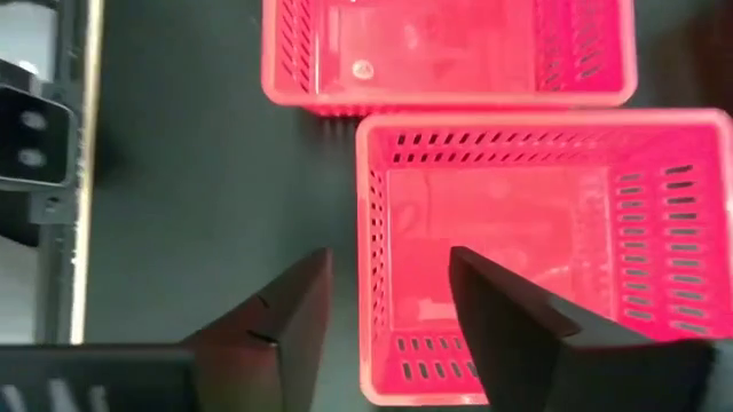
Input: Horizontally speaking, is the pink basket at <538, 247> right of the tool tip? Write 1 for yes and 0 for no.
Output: 1
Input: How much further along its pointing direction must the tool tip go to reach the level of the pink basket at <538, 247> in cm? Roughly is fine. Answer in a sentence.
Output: In the gripper's forward direction, the gap from the tips to the pink basket at <538, 247> measures 8 centimetres.
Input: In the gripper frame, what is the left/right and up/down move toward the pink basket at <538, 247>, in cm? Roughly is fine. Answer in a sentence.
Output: Aligning the claw with the pink basket at <538, 247> in gripper coordinates takes 8 centimetres to the right and 4 centimetres down.
